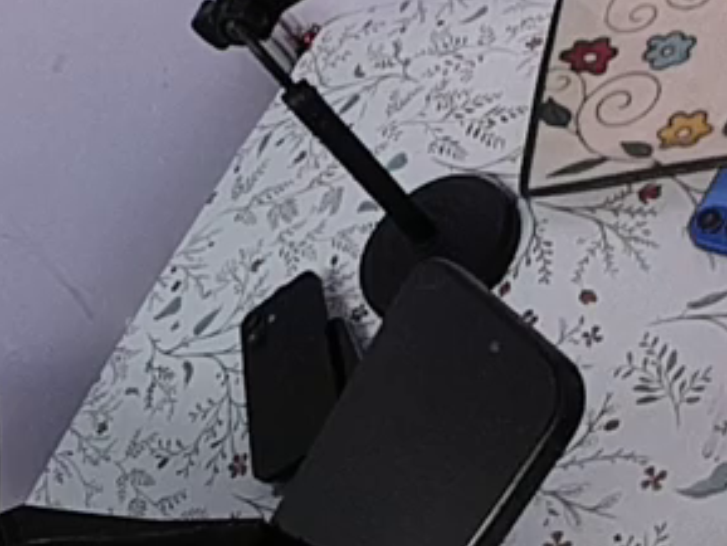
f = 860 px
How much farther off is the spot at (x=406, y=74) than the spot at (x=162, y=537), in centimetres? Round it.
Answer: Around 47 centimetres
In this picture, how far from the camera is the spot at (x=693, y=18), in centimetres? Round it.
Answer: Around 52 centimetres
Along the viewing direction, how far away is the spot at (x=147, y=152), in centimetres? Round it.
Answer: Around 82 centimetres
How far is the spot at (x=426, y=91) from where the picture was taken, in centimetres? Round it.
Answer: Around 67 centimetres
